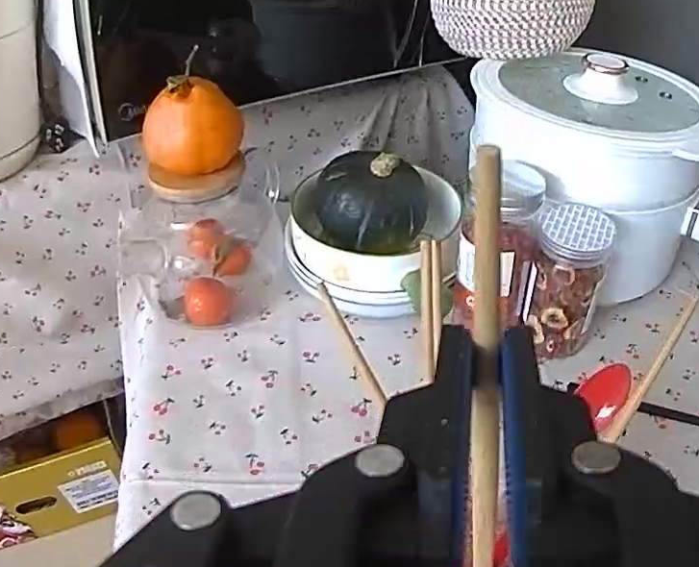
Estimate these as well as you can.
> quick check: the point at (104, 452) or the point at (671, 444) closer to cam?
the point at (671, 444)
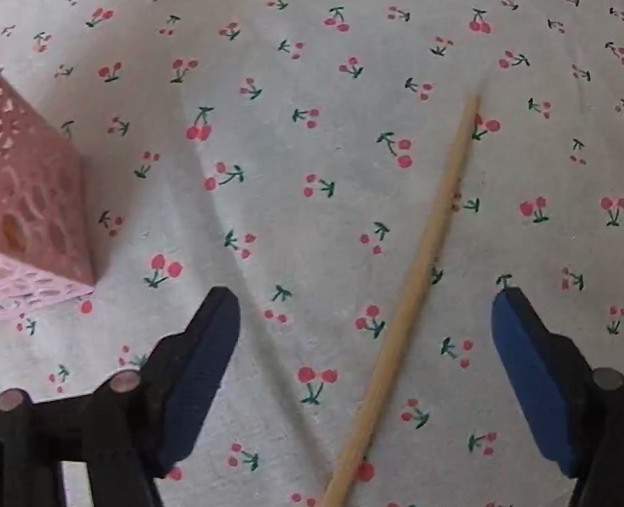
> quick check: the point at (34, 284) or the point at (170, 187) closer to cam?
the point at (34, 284)
